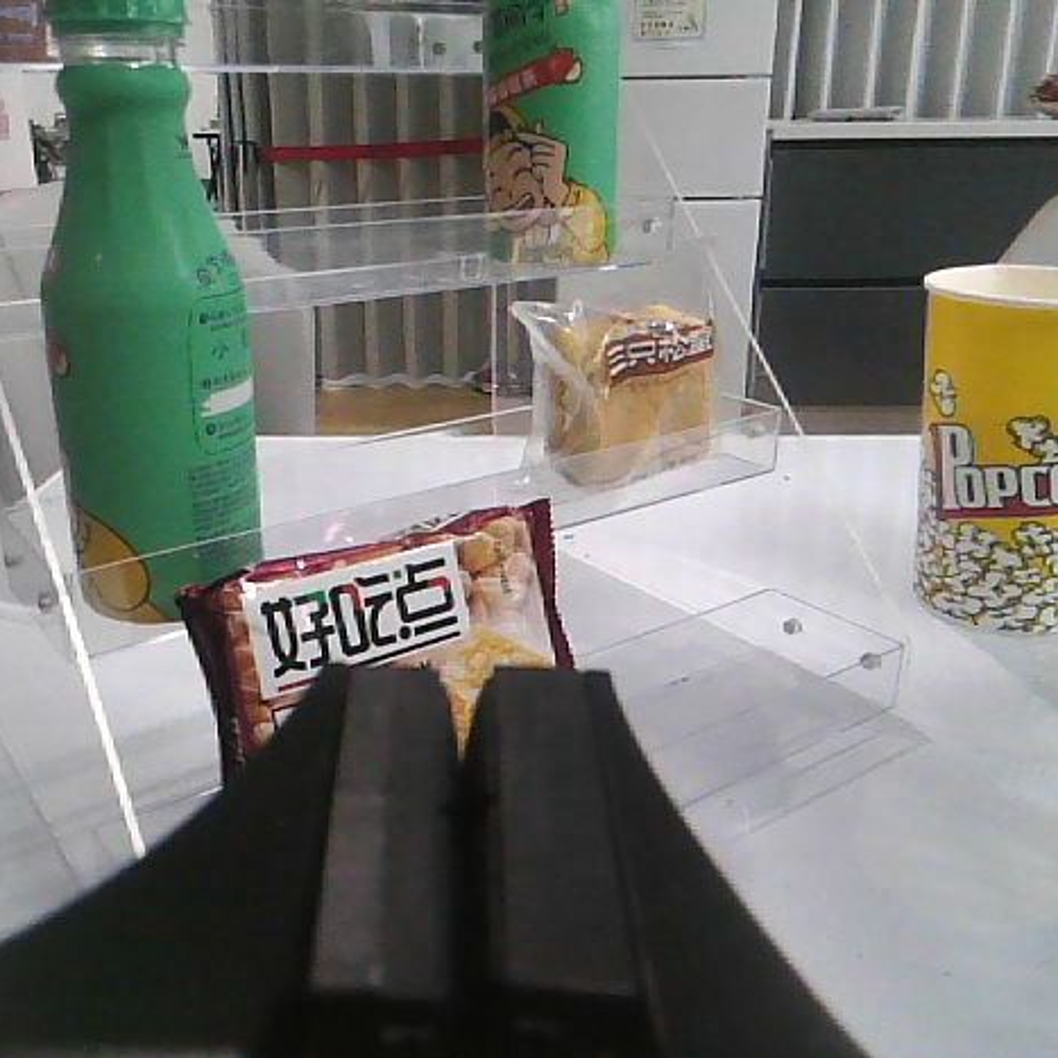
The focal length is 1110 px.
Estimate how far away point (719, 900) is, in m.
0.081
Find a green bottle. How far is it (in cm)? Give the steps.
Location: (148, 340)
Edge pixels: (41, 318), (243, 294)
Span in pixels = √((243 - 41)² + (318 - 294)²) = 203 px
True span ≈ 6.5 cm
Distance = focal length · true span / span in pixels = 1110 · 6.5 / 203 = 35.5 cm
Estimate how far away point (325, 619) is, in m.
0.361
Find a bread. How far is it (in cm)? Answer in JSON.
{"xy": [628, 390], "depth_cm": 48.1}
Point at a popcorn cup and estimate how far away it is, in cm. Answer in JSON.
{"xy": [1020, 442], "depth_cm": 54.5}
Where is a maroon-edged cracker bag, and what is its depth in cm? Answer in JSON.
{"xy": [386, 624], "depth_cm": 37.2}
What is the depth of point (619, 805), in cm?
9.0
